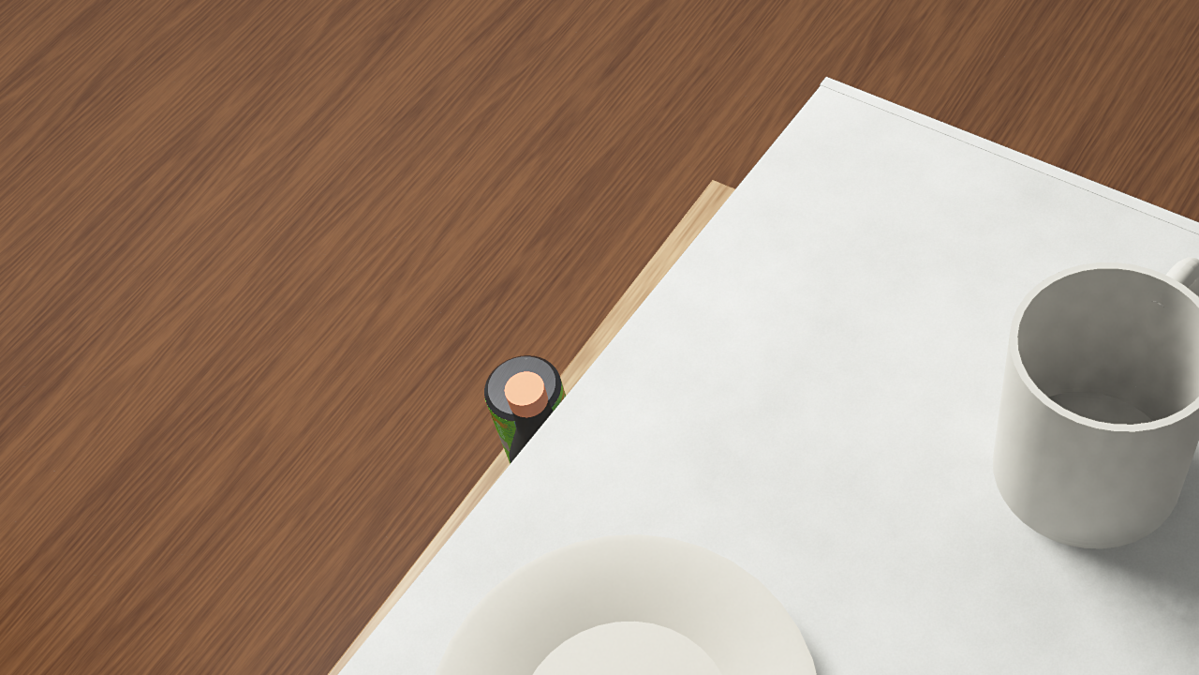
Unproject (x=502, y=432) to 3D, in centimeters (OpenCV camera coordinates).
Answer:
(-8.2, 8.1, 125.8)

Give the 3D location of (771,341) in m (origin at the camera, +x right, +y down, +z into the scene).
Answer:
(0.081, 0.002, 0.698)

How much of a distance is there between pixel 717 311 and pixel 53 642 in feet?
5.484

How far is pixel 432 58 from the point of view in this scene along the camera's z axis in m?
2.669

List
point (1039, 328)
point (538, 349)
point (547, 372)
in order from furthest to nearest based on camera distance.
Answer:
point (538, 349)
point (547, 372)
point (1039, 328)

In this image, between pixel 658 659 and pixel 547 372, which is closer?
pixel 658 659

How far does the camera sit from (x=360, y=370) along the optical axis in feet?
7.513

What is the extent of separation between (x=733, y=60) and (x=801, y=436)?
1.965 metres

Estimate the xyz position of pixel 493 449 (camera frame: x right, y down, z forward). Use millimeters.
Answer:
(-156, 164, 2172)

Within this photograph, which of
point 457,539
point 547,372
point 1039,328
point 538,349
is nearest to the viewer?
point 1039,328

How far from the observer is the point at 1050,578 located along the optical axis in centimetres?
61.0

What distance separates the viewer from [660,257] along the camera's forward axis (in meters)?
1.454

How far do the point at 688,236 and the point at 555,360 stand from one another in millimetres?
809

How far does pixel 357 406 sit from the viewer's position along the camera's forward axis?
2.252 m

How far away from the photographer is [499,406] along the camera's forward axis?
123.3cm

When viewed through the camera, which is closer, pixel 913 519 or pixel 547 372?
pixel 913 519

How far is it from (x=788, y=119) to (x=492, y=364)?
0.656 m

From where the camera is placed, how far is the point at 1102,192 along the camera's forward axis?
0.719 meters

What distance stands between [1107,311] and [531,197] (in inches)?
74.01

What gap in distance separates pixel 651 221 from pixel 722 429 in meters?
1.717

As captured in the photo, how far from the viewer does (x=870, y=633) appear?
1.996 ft

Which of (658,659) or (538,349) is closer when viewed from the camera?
(658,659)

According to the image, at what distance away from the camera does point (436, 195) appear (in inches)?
97.51
